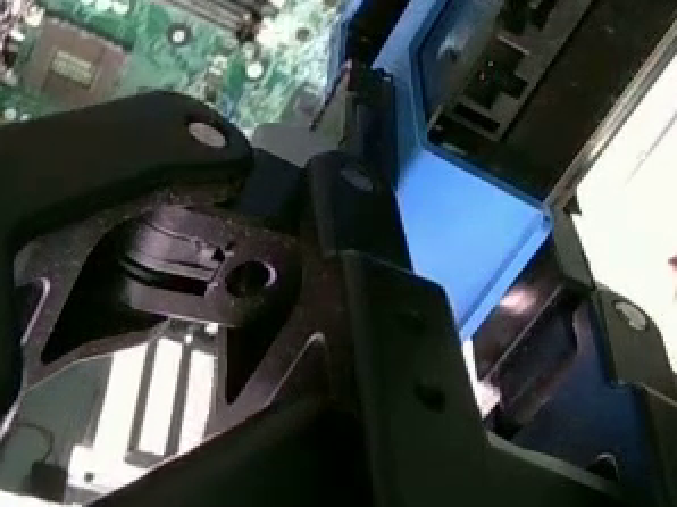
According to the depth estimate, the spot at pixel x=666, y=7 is 13 cm from the camera.
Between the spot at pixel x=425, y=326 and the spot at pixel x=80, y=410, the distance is 37 cm.
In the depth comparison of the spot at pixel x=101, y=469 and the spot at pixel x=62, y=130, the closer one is the spot at pixel x=62, y=130.
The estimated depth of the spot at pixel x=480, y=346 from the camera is 14 cm.
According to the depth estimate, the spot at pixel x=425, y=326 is 9 cm from the camera.
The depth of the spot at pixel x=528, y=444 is 12 cm.
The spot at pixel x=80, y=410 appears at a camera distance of 44 cm.
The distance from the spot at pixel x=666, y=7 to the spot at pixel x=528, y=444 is 7 cm.
